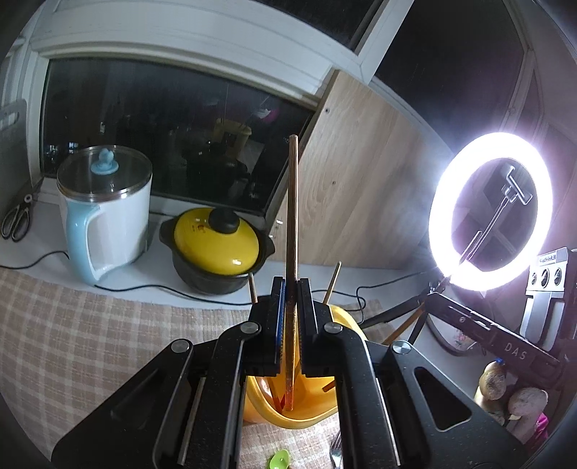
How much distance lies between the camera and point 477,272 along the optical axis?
266 millimetres

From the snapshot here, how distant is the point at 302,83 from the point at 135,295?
0.443m

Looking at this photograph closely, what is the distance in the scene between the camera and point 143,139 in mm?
354

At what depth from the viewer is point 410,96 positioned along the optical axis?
441 mm

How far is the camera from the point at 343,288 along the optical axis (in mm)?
528

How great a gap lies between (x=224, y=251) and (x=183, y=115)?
0.279 metres

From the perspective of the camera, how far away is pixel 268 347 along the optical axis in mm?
71

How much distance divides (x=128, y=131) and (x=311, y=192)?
401 millimetres

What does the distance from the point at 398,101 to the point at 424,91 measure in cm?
11.3

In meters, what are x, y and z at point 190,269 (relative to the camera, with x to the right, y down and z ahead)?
(-0.142, 0.057, 0.294)

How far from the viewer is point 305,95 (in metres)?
0.355

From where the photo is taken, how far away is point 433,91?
1.445ft

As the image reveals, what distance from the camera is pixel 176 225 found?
1.047 feet

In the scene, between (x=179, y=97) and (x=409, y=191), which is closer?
(x=179, y=97)

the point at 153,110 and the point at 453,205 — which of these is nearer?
the point at 453,205

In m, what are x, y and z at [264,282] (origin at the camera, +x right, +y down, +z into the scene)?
(-0.050, 0.105, 0.430)

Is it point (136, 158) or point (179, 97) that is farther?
point (179, 97)
